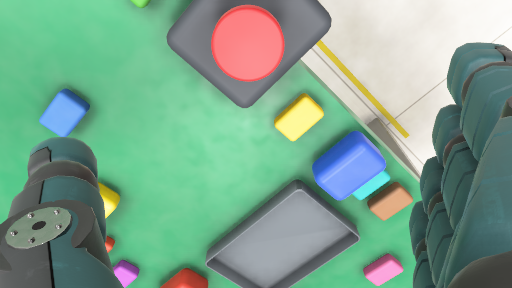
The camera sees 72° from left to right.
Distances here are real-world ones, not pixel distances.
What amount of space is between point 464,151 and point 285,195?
0.405m

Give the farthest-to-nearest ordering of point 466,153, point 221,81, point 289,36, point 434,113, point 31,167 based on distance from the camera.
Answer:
point 434,113, point 221,81, point 289,36, point 31,167, point 466,153

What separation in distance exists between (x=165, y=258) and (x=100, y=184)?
0.607ft

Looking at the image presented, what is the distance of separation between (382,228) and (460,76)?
50.2cm

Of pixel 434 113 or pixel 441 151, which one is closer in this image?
pixel 441 151

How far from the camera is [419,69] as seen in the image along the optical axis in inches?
48.36

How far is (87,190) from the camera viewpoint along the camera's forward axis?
136 mm

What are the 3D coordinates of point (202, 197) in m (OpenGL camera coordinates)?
(-0.084, -0.084, -0.553)

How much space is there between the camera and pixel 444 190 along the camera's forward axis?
13.4 cm

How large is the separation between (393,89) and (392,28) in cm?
21.8

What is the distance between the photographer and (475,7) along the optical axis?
1128 mm

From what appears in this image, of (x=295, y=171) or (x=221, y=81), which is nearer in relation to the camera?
(x=221, y=81)

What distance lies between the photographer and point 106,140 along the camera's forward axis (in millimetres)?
500

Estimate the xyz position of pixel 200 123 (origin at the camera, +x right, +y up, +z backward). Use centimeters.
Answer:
(-7.7, 2.9, -48.8)

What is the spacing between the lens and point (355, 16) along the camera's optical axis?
1137 millimetres

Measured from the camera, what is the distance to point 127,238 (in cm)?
59.5

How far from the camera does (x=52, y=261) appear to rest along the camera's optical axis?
9.7 cm

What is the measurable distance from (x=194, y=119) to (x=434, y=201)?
37.3 cm

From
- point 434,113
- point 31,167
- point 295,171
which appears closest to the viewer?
point 31,167

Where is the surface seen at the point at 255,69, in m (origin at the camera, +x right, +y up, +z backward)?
(0.000, 0.073, -0.342)

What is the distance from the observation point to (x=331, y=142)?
1.659 ft

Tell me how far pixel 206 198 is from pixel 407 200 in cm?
30.9

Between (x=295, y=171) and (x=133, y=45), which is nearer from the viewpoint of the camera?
(x=133, y=45)
